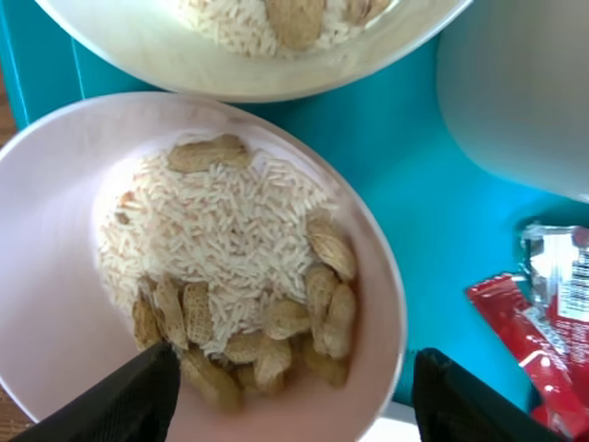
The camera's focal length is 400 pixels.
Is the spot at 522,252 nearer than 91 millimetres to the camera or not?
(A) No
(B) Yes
A
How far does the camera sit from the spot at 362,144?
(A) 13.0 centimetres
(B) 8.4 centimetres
A
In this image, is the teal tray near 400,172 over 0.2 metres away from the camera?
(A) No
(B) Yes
A
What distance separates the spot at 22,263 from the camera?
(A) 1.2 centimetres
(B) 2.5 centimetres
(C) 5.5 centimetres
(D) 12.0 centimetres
D
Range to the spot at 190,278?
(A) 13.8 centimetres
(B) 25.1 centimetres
A
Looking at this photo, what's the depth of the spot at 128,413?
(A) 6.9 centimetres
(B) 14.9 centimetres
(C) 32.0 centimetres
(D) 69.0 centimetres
A
